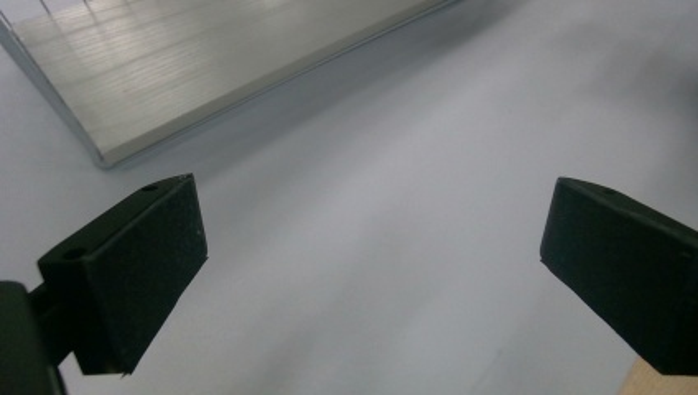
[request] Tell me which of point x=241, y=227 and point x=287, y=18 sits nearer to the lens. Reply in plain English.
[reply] The nearer one is point x=241, y=227.
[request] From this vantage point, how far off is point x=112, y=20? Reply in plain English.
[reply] The camera is 255 millimetres from point x=112, y=20.
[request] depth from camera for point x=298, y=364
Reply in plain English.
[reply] I'd say 151 millimetres.
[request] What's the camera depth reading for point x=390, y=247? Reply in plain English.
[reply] Point x=390, y=247 sits about 186 millimetres away.
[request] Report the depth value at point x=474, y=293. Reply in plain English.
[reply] Depth: 174 millimetres.
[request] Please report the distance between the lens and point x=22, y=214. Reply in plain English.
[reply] Its depth is about 181 millimetres.
